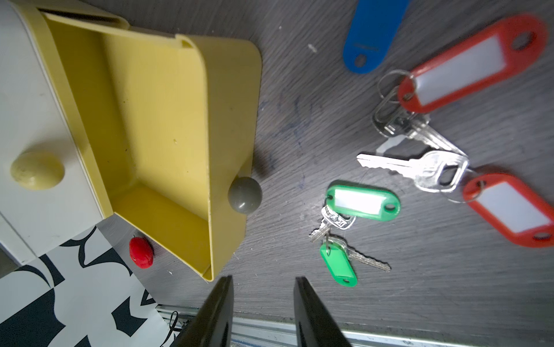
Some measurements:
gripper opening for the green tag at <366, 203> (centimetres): 2
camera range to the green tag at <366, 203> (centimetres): 14
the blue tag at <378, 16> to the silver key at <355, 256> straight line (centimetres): 16
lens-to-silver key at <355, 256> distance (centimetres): 17
